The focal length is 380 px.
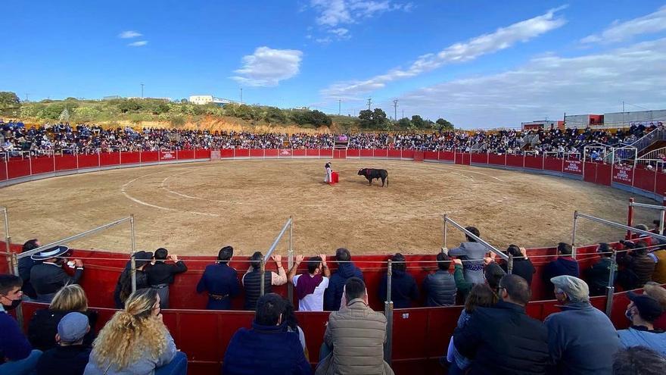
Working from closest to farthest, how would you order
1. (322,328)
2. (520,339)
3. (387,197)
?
(520,339) < (322,328) < (387,197)

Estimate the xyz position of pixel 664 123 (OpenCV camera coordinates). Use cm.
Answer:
(3308, -635, 3759)

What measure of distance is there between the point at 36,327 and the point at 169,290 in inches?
90.3

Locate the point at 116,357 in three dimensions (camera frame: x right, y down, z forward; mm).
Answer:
(-1588, 1246, 2766)

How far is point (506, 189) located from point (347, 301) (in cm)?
2229

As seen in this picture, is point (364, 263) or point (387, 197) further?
point (387, 197)

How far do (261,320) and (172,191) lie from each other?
780 inches

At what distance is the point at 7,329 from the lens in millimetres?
3346

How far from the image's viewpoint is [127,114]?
254ft

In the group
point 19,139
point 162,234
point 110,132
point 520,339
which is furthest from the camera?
point 110,132

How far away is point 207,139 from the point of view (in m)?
52.0

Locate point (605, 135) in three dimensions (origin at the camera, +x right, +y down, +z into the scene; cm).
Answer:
(2605, -500, 3603)

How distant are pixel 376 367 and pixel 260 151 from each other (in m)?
48.3

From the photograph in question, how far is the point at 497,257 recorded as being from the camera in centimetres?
676

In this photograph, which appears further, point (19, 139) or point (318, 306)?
point (19, 139)

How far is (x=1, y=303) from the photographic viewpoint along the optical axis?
3.97 metres

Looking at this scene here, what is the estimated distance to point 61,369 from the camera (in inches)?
119

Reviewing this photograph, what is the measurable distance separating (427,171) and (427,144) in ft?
68.9

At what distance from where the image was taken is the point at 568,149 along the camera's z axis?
35719 millimetres

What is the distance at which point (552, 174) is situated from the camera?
32.3 m

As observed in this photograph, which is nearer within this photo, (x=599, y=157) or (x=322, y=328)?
(x=322, y=328)

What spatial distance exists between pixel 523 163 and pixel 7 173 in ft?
134

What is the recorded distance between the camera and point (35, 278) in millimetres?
5477
